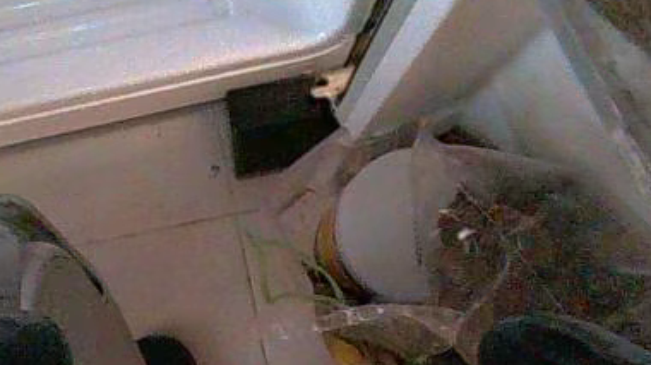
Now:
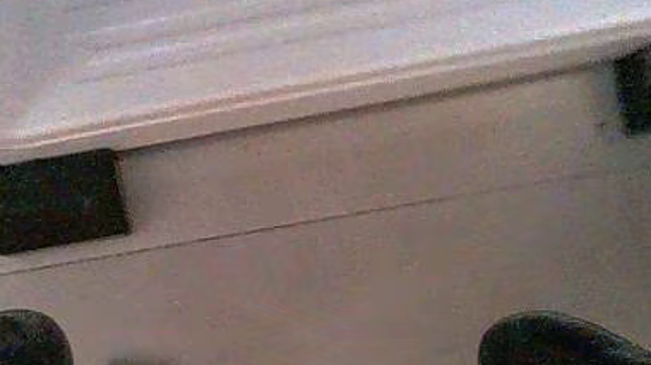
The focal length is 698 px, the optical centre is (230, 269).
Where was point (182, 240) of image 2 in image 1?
out of view
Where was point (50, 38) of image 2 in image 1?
out of view
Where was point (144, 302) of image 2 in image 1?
out of view
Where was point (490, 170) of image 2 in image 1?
[107, 217]
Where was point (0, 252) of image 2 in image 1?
out of view
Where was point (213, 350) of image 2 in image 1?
out of view
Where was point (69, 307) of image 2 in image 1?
out of view
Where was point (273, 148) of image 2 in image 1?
out of view
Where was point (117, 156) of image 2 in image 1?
out of view
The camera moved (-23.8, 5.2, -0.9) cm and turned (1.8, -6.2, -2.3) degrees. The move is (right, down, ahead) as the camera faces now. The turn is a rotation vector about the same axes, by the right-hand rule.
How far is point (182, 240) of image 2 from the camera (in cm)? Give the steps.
Same point in image 1: out of view, so can't triangulate
Estimated depth ≈ 56.6 cm
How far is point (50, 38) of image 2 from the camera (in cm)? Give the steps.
Same point in image 1: out of view, so can't triangulate
Estimated depth ≈ 49.3 cm
